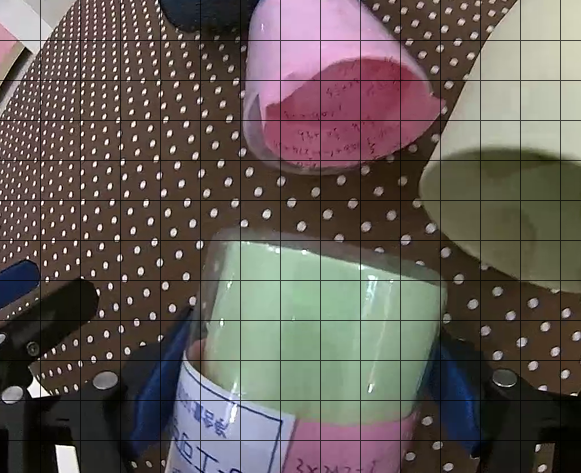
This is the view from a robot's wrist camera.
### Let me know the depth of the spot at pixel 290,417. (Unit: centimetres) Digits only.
6.6

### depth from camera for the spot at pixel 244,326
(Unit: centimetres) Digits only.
7.3

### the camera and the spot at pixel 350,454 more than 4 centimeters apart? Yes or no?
Yes.

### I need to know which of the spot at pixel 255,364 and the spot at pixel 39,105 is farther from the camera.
spot at pixel 39,105

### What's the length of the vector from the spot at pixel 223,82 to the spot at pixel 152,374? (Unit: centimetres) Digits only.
15.0

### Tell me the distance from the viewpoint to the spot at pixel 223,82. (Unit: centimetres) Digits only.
17.3

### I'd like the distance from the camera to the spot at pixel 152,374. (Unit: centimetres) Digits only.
8.1

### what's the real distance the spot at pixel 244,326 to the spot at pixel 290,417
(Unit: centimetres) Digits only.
2.2

